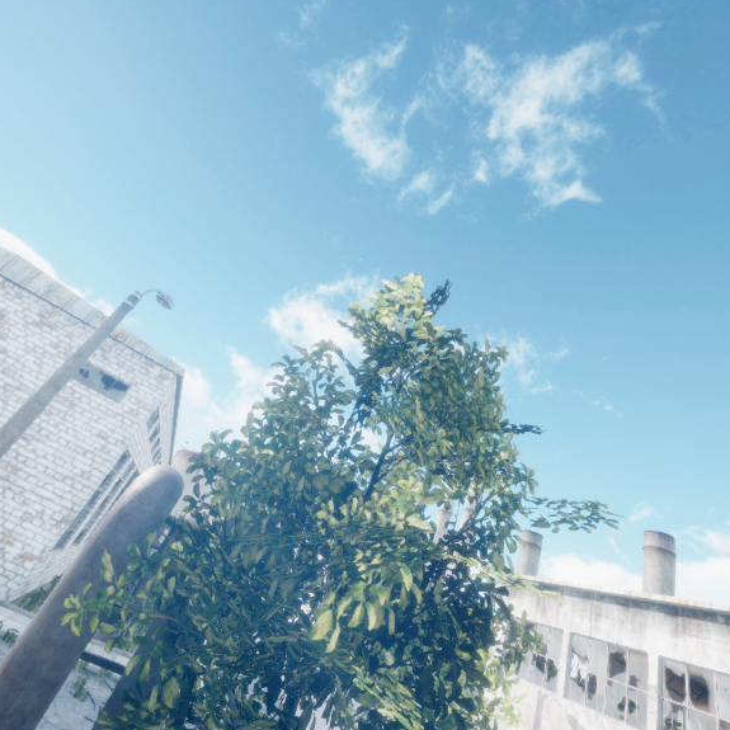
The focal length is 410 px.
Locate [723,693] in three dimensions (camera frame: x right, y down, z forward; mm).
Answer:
(23856, 21876, 28166)

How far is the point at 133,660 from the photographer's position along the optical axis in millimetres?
2720

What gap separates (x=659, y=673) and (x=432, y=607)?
19805mm

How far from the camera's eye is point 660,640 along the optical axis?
16.7m

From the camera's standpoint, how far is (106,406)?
1941cm

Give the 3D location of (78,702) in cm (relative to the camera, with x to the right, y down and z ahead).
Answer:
(-794, 933, 1144)

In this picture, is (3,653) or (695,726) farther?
(695,726)

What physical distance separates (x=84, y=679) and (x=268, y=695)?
1371cm

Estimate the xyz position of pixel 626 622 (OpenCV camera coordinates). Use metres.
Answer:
(11.27, 11.09, 18.06)

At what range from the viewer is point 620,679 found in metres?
39.3

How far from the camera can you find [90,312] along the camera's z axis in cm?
2014

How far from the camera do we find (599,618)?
62.7 feet

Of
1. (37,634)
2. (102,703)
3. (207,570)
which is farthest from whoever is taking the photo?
(102,703)

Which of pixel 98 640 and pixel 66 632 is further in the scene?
pixel 98 640

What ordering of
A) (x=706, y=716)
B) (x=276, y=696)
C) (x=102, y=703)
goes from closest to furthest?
(x=276, y=696)
(x=102, y=703)
(x=706, y=716)

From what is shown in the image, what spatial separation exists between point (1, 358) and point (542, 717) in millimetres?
29433

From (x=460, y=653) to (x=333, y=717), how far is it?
256 centimetres

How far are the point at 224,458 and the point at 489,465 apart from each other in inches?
93.8

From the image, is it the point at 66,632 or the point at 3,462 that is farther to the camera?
the point at 3,462

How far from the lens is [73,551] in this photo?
2341cm

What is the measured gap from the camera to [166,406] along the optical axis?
79.5 ft

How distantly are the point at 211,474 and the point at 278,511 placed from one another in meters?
0.71

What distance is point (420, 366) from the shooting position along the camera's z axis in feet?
16.4
